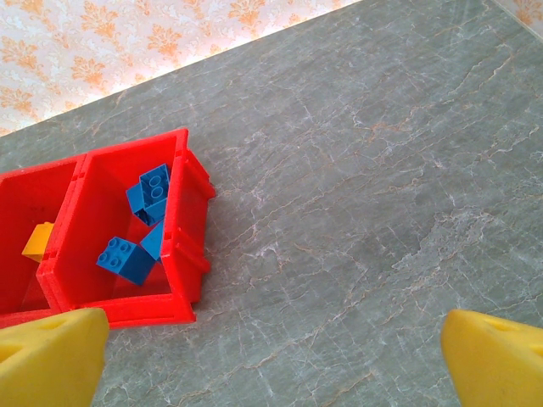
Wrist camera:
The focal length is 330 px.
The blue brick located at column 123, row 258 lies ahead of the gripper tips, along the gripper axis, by 191 mm.
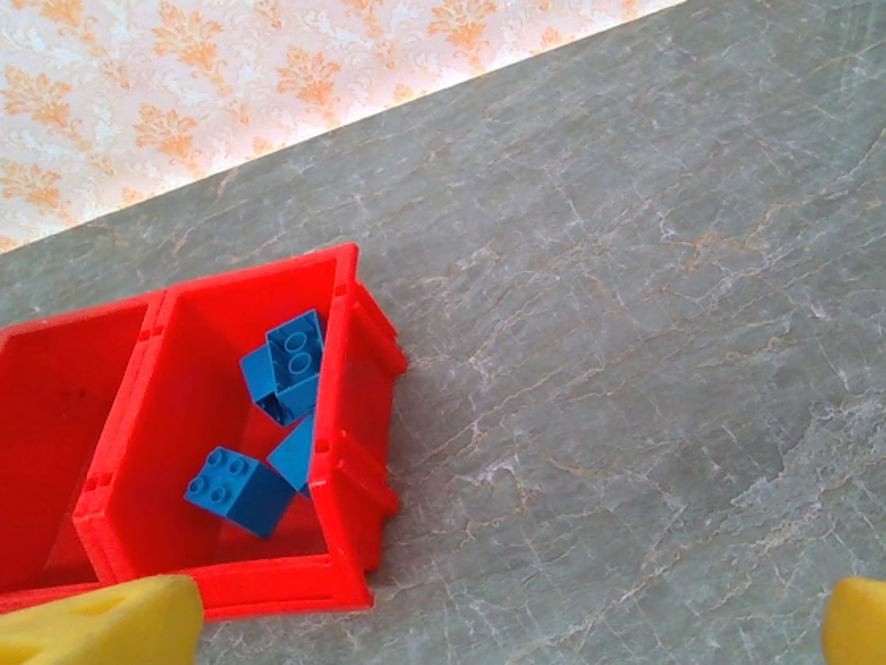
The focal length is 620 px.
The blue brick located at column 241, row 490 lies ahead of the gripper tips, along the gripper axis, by 188 mm.
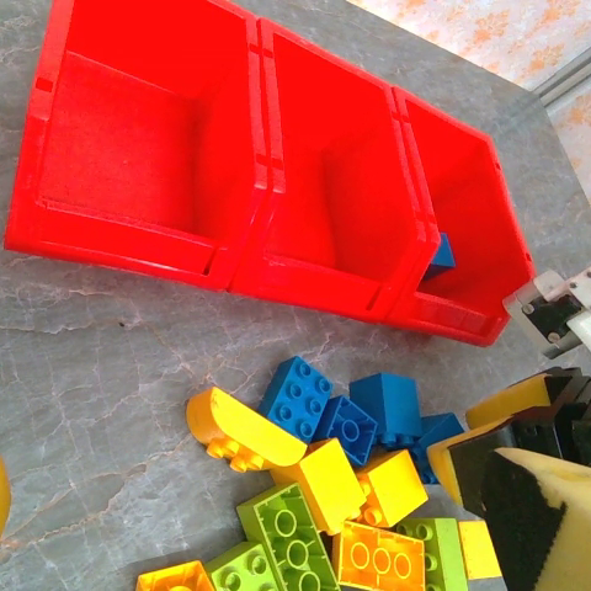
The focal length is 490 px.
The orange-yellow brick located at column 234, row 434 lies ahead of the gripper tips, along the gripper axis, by 122 mm.
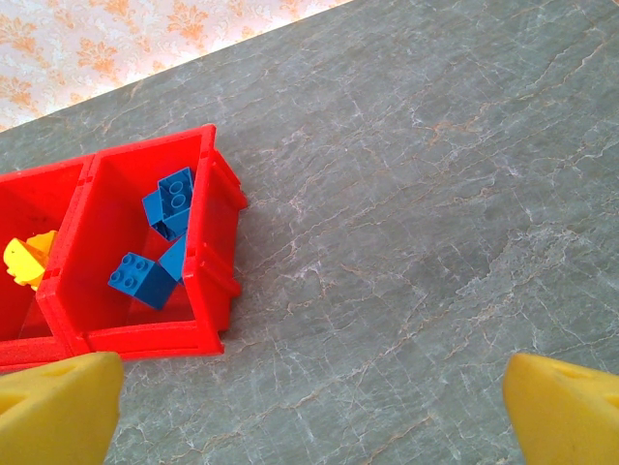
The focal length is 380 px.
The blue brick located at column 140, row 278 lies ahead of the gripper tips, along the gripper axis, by 189 mm.
